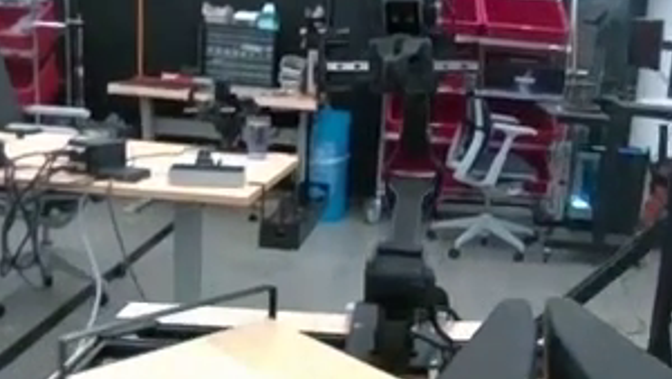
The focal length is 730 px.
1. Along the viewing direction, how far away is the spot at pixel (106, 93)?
438.0 centimetres
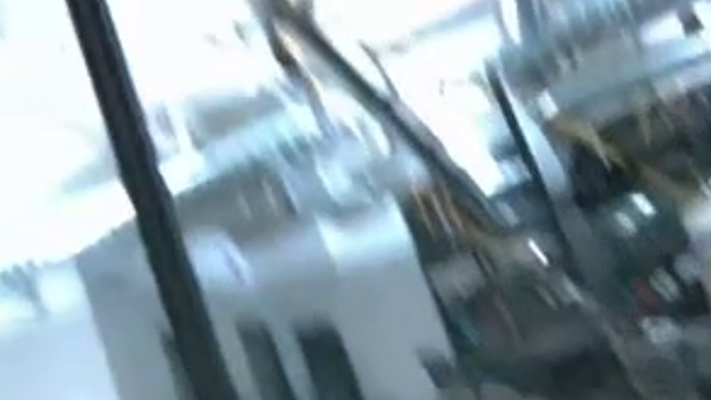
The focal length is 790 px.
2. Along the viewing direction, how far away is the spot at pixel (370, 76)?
416.9 centimetres
